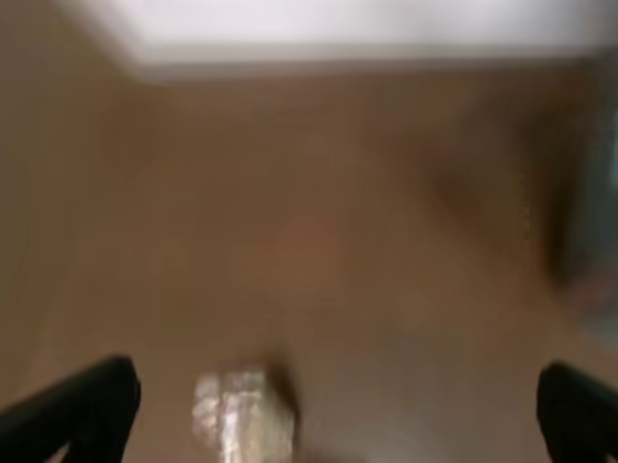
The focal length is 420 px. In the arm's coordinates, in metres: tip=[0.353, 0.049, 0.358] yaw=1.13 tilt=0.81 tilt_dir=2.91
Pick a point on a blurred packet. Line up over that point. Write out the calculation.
Blurred packet: pixel (238, 412)
Where the gripper would land: (407, 377)
Error right in the image ≈ -0.169 m
Error up in the image ≈ -0.036 m
Image right, in the arm's axes = (cos(yaw), sin(yaw)) = (cos(1.13), sin(1.13)) = (0.427, 0.904)
Image up, in the arm's axes = (-sin(yaw), cos(yaw)) = (-0.904, 0.427)
Move = error right × image right + error up × image up = -0.169 × (0.427, 0.904) + (-0.036) × (-0.904, 0.427) = (-0.040, -0.168) m
Goal = tip + move = (0.353, 0.049) + (-0.040, -0.168) = (0.313, -0.119) m
Length of the move = √((-0.040)² + (-0.168)²) = 0.173 m
Lined up already (within 0.02 m)? 0.173 ≥ 0.02, so no
